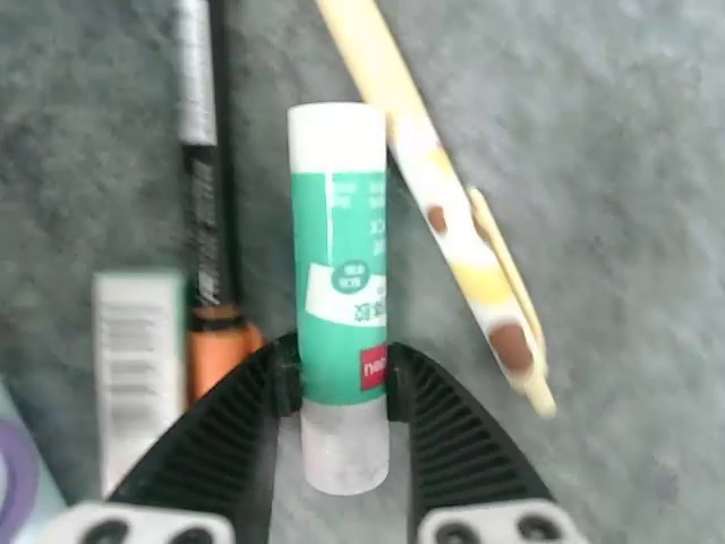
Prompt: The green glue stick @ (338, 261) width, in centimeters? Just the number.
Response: 1.9

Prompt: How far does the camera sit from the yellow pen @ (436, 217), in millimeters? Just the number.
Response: 114

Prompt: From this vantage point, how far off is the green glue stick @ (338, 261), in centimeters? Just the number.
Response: 10.0

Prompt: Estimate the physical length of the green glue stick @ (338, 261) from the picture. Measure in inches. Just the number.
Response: 3.2

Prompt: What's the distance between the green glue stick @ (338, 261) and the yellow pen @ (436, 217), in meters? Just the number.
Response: 0.027

